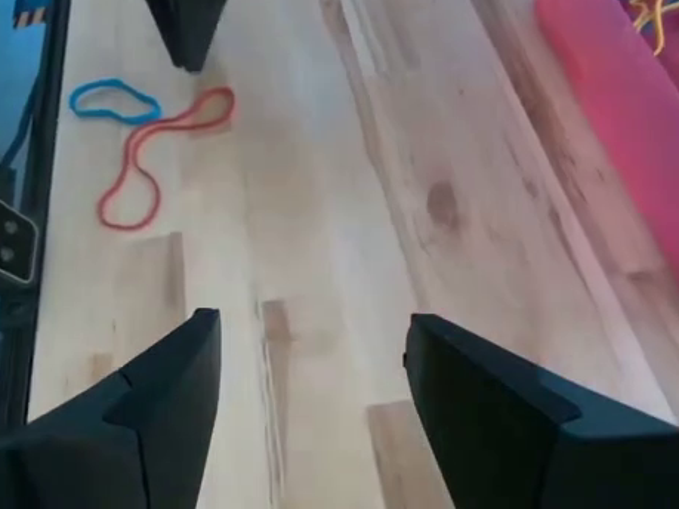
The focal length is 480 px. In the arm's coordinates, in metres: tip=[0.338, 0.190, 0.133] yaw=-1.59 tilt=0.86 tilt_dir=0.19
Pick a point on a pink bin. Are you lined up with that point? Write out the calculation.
Pink bin: pixel (670, 163)
Spot straight below the gripper: (366, 413)
Gap right in the picture ≈ 0.147 m
Gap up in the picture ≈ 0.097 m
Picture right, in the arm's axes = (cos(yaw), sin(yaw)) = (cos(-1.59), sin(-1.59)) = (-0.019, -1.000)
Picture up, in the arm's axes = (-sin(yaw), cos(yaw)) = (1.000, -0.019)
Move = gap right × picture right + gap up × picture up = 0.147 × (-0.019, -1.000) + 0.097 × (1.000, -0.019) = (0.094, -0.149) m
Goal = tip + move = (0.338, 0.190) + (0.094, -0.149) = (0.432, 0.041) m
Length of the move = √(0.094² + (-0.149)²) = 0.176 m
Lined up (within 0.02 m)? 0.176 ≥ 0.02, so no
